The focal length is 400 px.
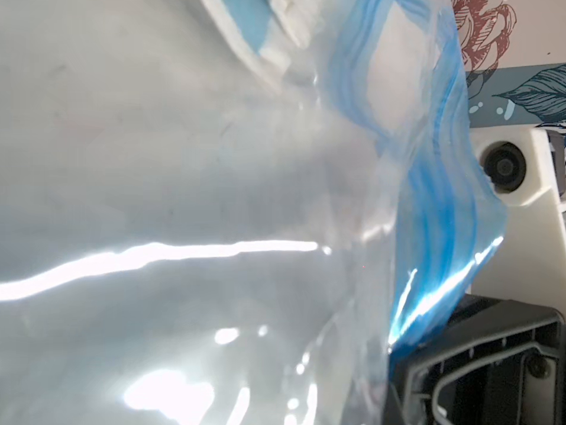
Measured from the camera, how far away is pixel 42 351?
97mm

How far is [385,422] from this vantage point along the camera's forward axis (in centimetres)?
8.0

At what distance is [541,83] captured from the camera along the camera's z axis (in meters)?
0.525

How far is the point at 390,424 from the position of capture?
0.079m

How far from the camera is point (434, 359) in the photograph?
0.109 m

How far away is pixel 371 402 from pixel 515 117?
0.609 metres

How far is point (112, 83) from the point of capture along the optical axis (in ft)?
0.321

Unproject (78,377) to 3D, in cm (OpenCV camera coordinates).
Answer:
(-4.4, 3.4, 10.5)

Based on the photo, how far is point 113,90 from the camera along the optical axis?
0.098 m

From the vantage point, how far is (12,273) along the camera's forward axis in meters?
0.090

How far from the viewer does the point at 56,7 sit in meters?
0.088

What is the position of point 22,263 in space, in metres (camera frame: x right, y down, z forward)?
(-0.048, 0.009, 0.091)

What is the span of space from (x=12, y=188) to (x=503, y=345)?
138mm

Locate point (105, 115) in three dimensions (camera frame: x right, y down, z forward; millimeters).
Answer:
(-38, -21, 98)

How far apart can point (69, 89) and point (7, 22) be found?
14 millimetres
